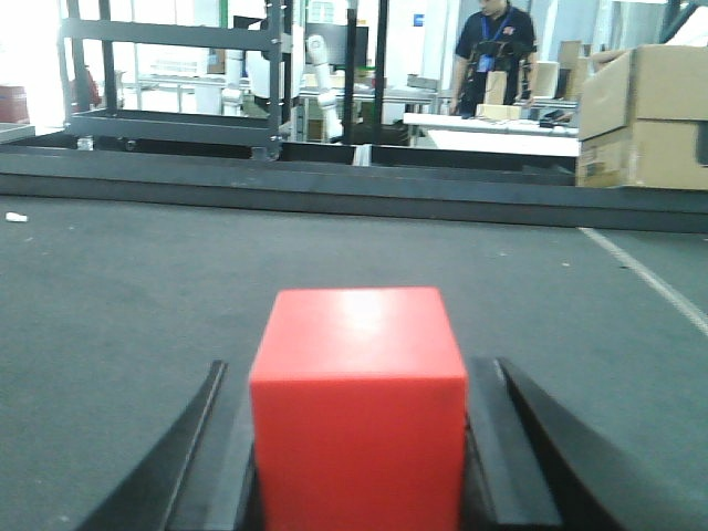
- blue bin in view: false
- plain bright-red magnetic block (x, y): [356, 410]
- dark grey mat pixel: [134, 287]
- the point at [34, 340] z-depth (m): 0.56
